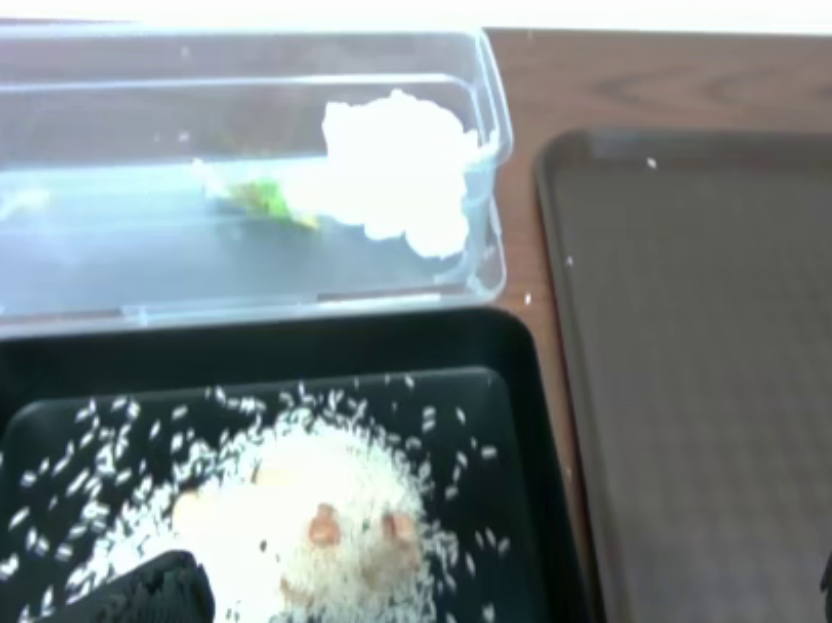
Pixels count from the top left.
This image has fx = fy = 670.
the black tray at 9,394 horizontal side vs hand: left
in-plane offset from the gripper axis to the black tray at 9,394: left by 243 mm; down by 88 mm
